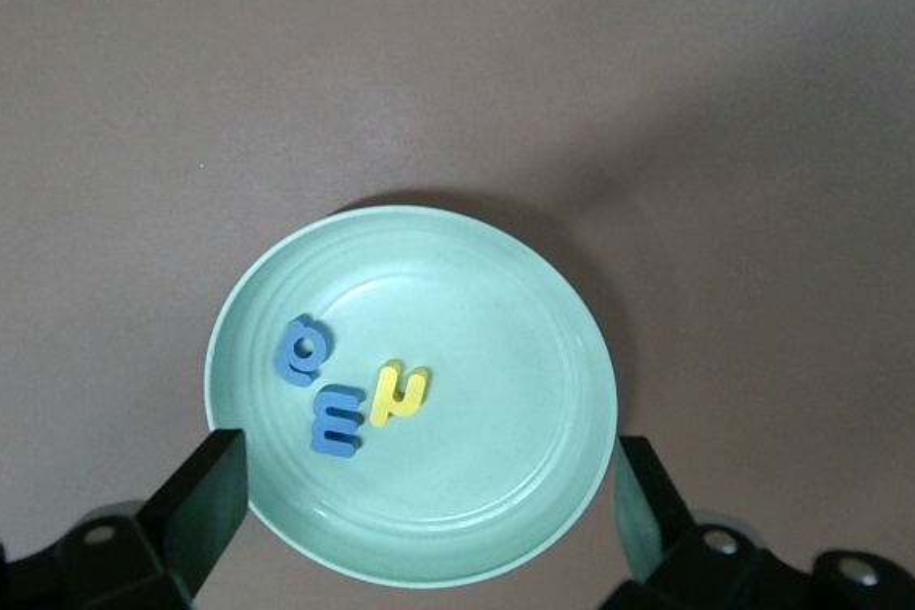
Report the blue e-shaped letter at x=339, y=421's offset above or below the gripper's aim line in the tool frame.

Down 5.1 cm.

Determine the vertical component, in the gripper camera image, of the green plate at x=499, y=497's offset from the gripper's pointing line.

Down 9.1 cm.

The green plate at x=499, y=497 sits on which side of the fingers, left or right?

Right.

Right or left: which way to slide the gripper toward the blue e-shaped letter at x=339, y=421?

Left.

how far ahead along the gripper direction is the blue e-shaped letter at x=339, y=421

15.4 cm.

